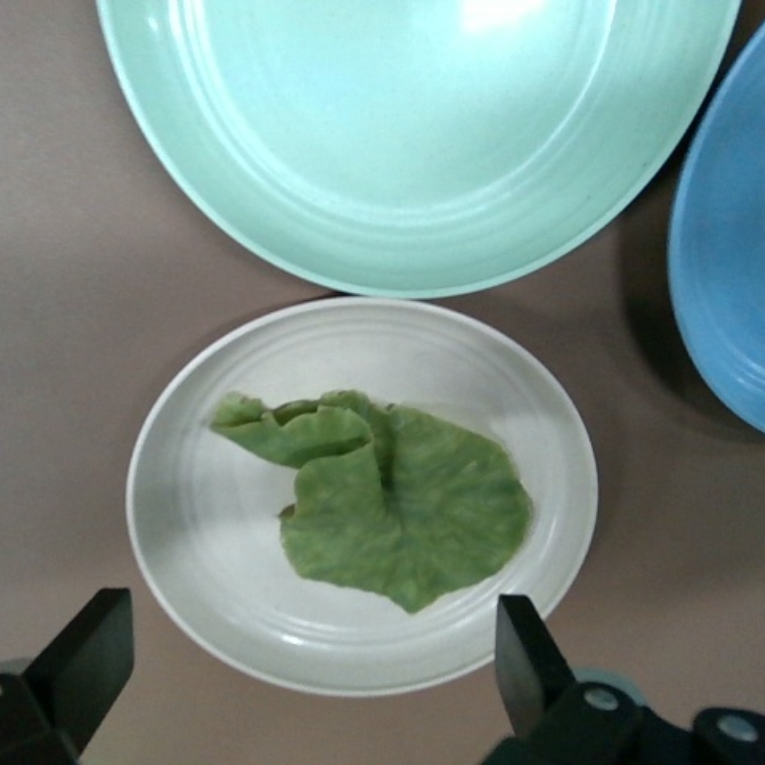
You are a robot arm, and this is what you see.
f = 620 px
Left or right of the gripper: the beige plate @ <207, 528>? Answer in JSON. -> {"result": "left"}
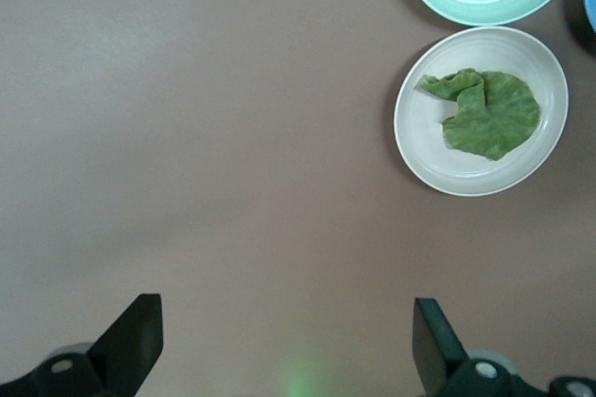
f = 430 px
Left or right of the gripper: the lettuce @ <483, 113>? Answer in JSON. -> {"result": "right"}
